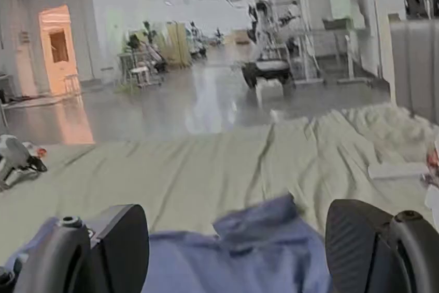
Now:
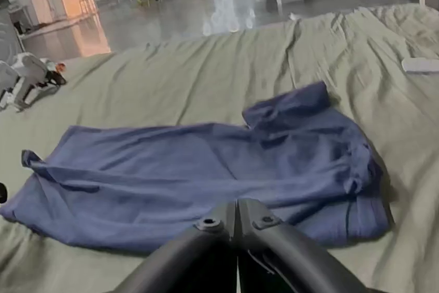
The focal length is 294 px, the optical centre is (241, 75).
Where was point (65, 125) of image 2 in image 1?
[43, 216]
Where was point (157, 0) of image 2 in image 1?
[140, 88]
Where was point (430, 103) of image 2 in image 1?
[393, 208]
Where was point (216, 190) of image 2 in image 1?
out of view
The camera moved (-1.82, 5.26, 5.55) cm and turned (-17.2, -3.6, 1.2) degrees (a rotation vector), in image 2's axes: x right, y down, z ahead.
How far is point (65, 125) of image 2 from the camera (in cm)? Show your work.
Same point in image 1: (43, 216)
Lens distortion: too large to triangulate
Estimated depth ≈ 68.5 cm
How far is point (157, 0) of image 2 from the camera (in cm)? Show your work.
Same point in image 1: (140, 88)
Lens distortion: too large to triangulate
Estimated depth ≈ 578.3 cm
